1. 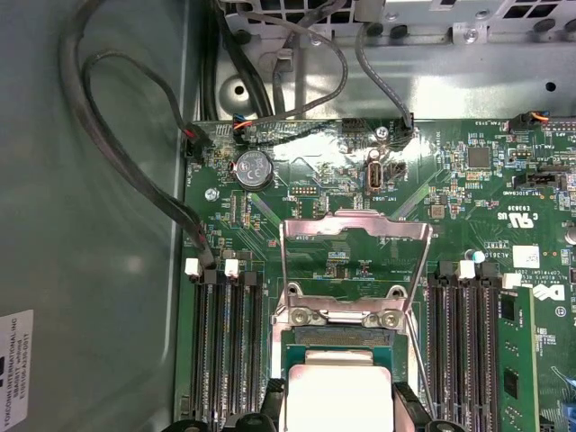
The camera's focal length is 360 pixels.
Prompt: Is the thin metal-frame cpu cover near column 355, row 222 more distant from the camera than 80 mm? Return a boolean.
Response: true

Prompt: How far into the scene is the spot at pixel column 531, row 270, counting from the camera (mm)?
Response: It's about 184 mm away.

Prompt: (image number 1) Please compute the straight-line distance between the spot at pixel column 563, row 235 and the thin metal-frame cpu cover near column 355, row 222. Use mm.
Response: That's roughly 125 mm.

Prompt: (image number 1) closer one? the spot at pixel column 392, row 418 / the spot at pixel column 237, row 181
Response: That would be the spot at pixel column 392, row 418.

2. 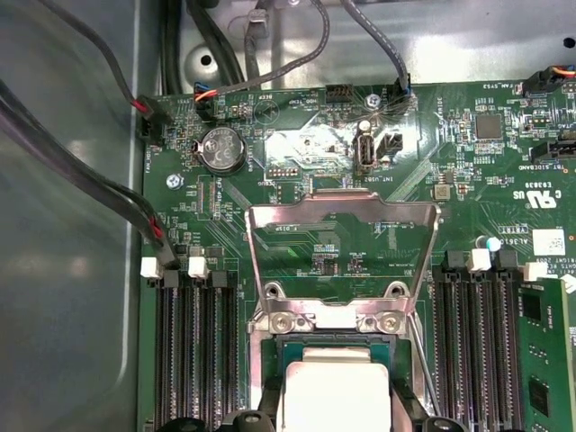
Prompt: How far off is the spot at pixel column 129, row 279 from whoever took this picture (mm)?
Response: Close to 162 mm.

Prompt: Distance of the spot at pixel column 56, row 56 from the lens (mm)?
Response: It's 118 mm away.

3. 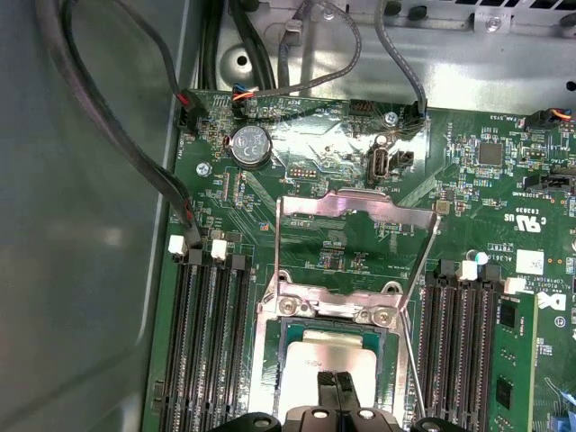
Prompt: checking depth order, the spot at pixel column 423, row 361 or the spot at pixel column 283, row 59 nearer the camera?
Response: The spot at pixel column 423, row 361 is the nearer one.

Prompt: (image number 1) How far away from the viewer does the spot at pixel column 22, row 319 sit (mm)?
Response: It's 96 mm away.

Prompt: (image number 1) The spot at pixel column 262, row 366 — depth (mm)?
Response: About 189 mm from the camera.

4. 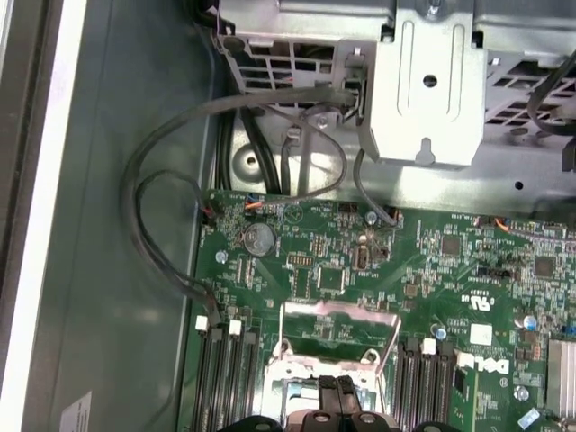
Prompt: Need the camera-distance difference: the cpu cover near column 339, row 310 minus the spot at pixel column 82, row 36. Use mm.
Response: It's 133 mm deeper.

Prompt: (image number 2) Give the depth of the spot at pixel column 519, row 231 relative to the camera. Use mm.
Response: It's about 157 mm away.

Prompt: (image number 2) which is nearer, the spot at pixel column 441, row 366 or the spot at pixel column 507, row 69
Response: Should be the spot at pixel column 441, row 366.

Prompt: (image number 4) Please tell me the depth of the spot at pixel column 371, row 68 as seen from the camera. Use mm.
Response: The spot at pixel column 371, row 68 sits about 163 mm away.

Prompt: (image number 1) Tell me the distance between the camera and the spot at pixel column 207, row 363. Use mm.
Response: Maybe 190 mm.

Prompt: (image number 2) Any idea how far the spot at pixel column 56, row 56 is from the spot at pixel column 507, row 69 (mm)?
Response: Just about 198 mm.

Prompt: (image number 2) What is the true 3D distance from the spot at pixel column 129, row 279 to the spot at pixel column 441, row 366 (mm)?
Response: Approximately 142 mm.

